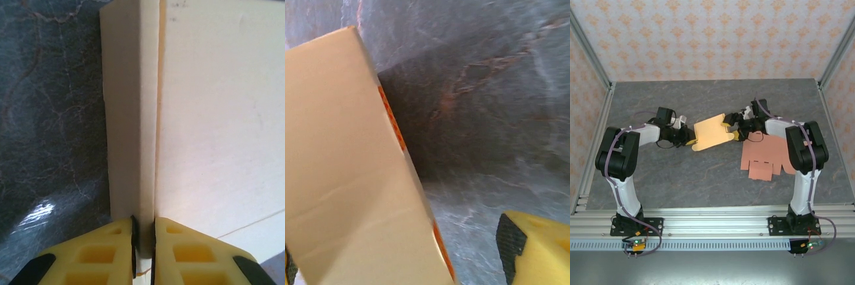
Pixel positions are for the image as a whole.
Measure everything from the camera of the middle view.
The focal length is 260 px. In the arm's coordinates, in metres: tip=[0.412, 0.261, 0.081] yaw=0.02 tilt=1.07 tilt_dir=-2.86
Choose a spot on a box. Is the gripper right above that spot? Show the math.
Box: at (331, 166)
Spot straight below the gripper: (516, 161)
Error right in the image ≈ -0.010 m
Error up in the image ≈ 0.029 m
Image right, in the arm's axes = (cos(yaw), sin(yaw)) = (cos(0.02), sin(0.02)) = (1.000, 0.020)
Image up, in the arm's axes = (-sin(yaw), cos(yaw)) = (-0.020, 1.000)
Move = error right × image right + error up × image up = -0.010 × (1.000, 0.020) + 0.029 × (-0.020, 1.000) = (-0.011, 0.029) m
Target = tip + move = (0.412, 0.261) + (-0.011, 0.029) = (0.401, 0.290) m
Length of the move = √((-0.011)² + 0.029²) = 0.031 m
Lined up (within 0.02 m)? 0.031 ≥ 0.02, so no
